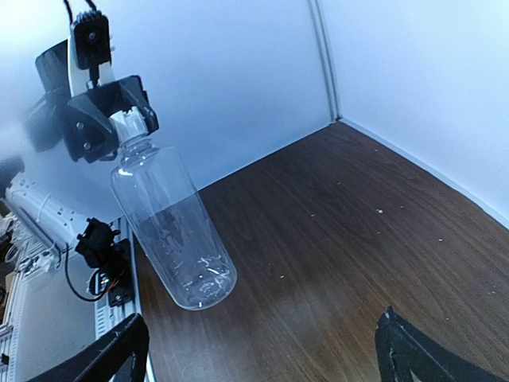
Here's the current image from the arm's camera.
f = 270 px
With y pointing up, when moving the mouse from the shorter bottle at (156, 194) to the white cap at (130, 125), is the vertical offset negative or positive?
Positive
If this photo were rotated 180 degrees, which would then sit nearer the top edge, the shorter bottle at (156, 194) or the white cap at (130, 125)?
The shorter bottle
